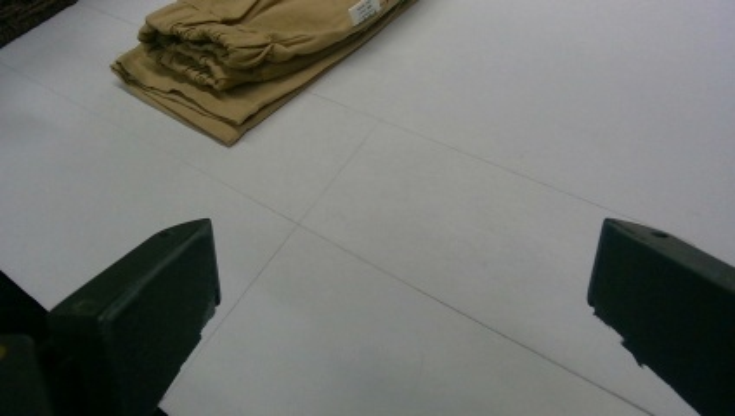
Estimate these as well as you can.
Prompt: How far away from the viewer does the garment at (252, 44) sit?
Response: 25.1 centimetres.

Prompt: What's the additional depth of point (593, 33) compared with point (628, 177)?
Response: 6.9 centimetres.

Prompt: How long would a straight line from point (628, 177) to the garment at (252, 44) be?
Response: 25.0 centimetres.

Prompt: Figure out the depth difference between point (68, 259) and the closer point (403, 377)
Response: 4.3 centimetres.

Prompt: depth of point (371, 214)
Response: 21.9 centimetres.

Prompt: What is the distance between the camera and point (415, 392)?
Response: 16.9 centimetres.

Prompt: Guess how far point (108, 214) is from the lens.
Response: 23.0 centimetres.

